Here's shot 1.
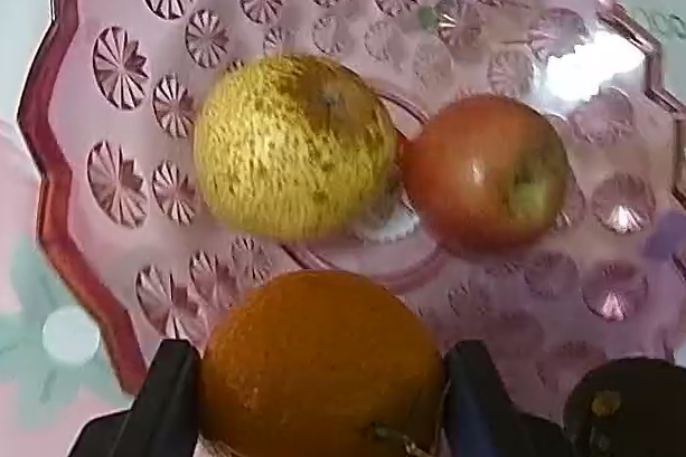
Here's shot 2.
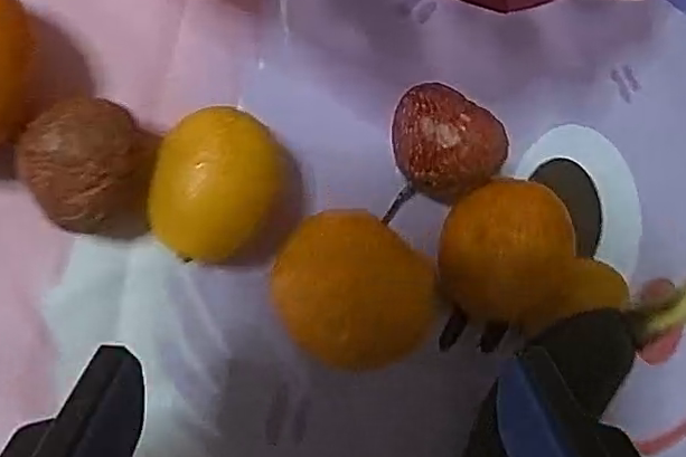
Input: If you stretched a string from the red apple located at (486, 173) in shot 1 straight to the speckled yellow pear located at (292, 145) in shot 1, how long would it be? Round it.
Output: 0.08 m
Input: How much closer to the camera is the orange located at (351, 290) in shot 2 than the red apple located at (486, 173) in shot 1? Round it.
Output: 0.10 m
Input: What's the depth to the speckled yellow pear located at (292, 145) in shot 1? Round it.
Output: 0.22 m
